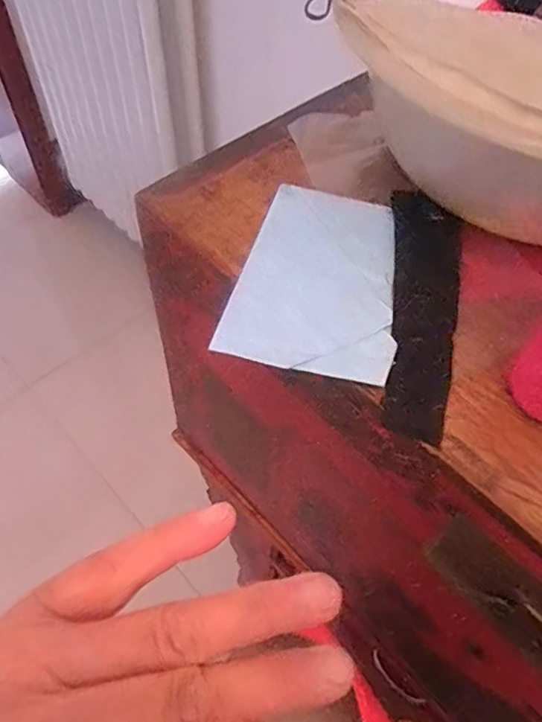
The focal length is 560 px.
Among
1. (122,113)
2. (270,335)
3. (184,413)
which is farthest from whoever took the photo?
(122,113)

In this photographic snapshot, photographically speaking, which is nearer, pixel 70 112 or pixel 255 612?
pixel 255 612

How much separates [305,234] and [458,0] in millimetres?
176

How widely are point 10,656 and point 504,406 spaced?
10.70 inches

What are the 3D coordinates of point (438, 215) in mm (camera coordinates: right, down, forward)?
(120, -105, 402)

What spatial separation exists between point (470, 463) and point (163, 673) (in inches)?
8.24

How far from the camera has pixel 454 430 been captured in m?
0.31

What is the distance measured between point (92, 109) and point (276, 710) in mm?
1652

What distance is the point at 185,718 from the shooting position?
14.4 cm

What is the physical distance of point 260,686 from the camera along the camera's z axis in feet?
0.51

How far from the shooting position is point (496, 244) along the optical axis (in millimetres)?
389

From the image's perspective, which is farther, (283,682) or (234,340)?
(234,340)

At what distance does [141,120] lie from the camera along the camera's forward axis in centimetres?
156.2

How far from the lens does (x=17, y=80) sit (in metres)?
1.68

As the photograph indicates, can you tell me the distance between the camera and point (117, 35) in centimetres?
133.3

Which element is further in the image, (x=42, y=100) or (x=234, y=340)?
(x=42, y=100)

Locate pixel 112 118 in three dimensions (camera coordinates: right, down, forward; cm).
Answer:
(-43.0, -65.6, 151.2)

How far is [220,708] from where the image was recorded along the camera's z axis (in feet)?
0.49

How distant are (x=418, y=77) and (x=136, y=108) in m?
1.41

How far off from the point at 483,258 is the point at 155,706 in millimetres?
339

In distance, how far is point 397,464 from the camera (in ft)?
1.14

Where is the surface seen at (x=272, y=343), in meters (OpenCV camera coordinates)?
(0.001, -0.011, 0.339)

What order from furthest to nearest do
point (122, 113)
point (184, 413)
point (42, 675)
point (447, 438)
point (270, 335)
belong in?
point (122, 113), point (184, 413), point (270, 335), point (447, 438), point (42, 675)
